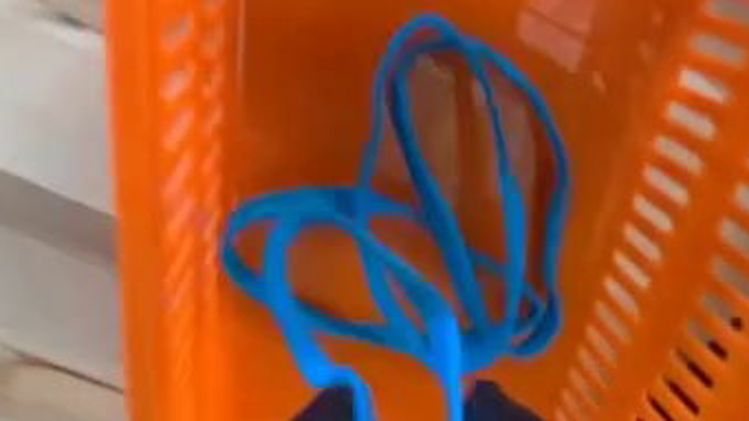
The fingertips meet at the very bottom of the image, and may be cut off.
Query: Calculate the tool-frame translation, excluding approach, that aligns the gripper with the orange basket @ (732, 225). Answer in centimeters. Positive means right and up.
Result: [6.1, 2.0]
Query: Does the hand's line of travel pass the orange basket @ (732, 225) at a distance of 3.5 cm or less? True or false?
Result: false
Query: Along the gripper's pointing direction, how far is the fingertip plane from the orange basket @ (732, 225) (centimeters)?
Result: 3.3
